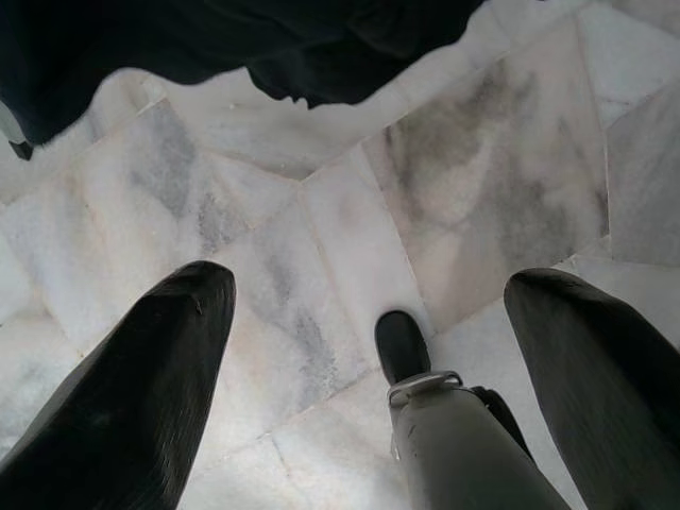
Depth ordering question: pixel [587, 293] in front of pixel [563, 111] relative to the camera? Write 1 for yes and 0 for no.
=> 1
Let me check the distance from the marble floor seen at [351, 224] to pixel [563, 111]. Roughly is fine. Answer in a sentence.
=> The distance separating the marble floor seen at [351, 224] and pixel [563, 111] is roughly 0.35 m.
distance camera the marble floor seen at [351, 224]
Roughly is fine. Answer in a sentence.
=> In this image, the depth of the marble floor seen at [351, 224] is roughly 0.65 m.
